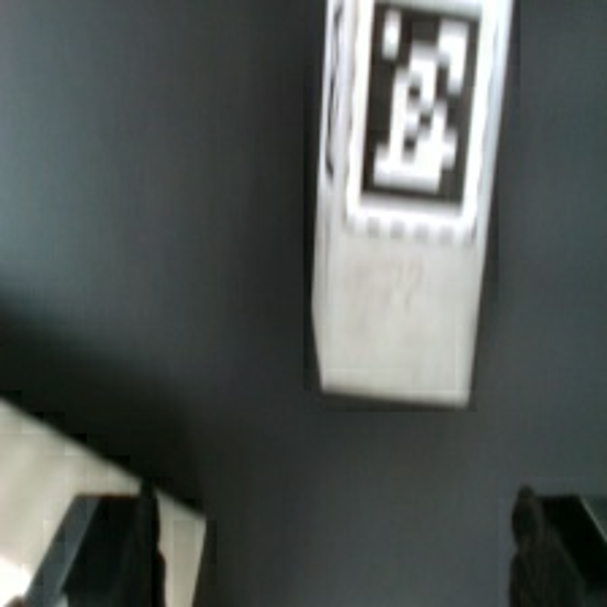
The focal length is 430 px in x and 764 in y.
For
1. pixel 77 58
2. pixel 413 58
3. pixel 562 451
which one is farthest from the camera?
pixel 562 451

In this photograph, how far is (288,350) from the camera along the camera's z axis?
11.2cm

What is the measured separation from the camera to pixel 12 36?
9.7cm

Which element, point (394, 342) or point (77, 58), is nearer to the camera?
point (394, 342)

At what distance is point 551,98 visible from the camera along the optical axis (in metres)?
0.11

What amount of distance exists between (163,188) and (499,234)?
0.279 feet

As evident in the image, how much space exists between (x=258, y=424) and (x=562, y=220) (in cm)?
8.5

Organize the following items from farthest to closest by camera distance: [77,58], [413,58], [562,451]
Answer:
[562,451]
[77,58]
[413,58]

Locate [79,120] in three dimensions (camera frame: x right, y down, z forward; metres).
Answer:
(-0.053, -0.023, 0.100)

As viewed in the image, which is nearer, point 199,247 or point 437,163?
point 437,163

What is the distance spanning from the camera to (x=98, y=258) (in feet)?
0.34

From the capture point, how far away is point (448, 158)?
2.88 inches

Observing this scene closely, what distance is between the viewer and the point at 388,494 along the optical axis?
12.0cm

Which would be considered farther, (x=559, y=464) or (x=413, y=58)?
(x=559, y=464)

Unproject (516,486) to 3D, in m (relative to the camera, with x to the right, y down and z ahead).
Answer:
(0.059, 0.030, 0.122)

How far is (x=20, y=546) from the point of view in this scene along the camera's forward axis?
0.09 m

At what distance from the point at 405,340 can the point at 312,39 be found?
48 mm

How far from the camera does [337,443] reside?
11.7 centimetres

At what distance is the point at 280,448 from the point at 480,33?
75 mm

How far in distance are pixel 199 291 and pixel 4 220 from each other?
0.152 ft

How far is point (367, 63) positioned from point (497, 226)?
5.7 cm

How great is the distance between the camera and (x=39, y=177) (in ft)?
0.33

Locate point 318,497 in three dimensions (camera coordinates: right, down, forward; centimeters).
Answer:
(0.3, 3.1, 11.9)
